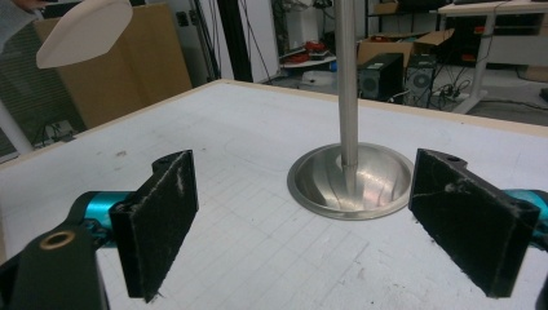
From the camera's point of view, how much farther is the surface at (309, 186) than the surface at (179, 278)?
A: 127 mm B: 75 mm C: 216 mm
B

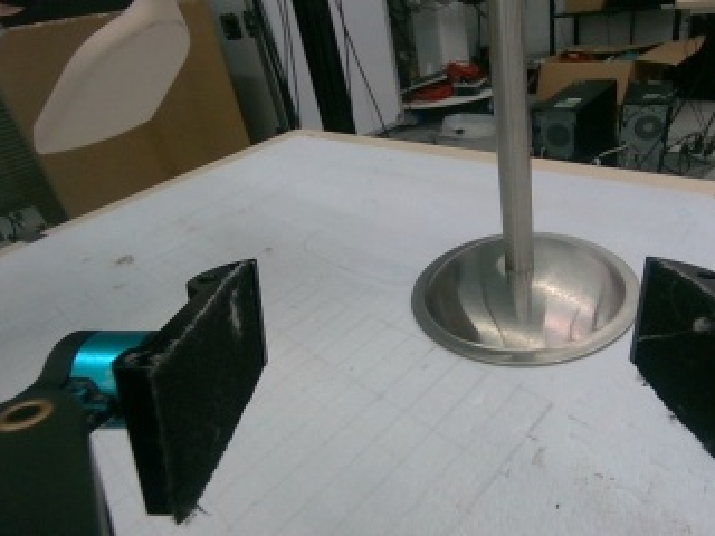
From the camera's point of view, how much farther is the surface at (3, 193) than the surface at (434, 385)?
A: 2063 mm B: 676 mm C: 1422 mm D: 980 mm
A

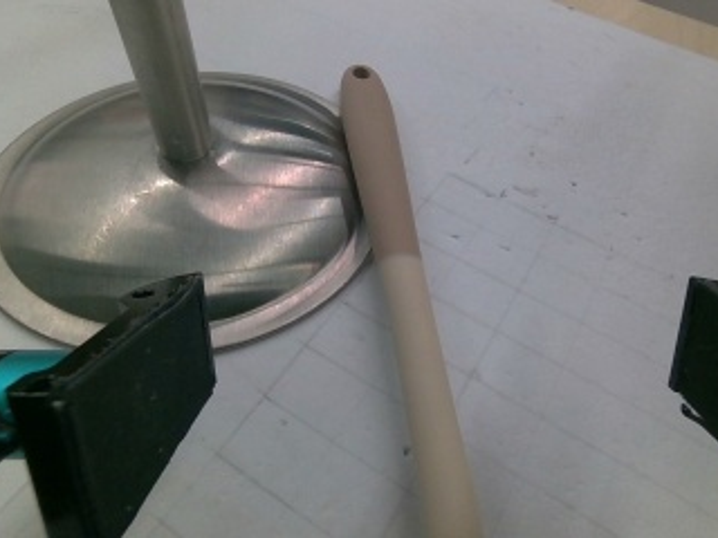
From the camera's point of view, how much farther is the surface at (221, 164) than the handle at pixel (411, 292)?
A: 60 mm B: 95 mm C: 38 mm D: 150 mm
C

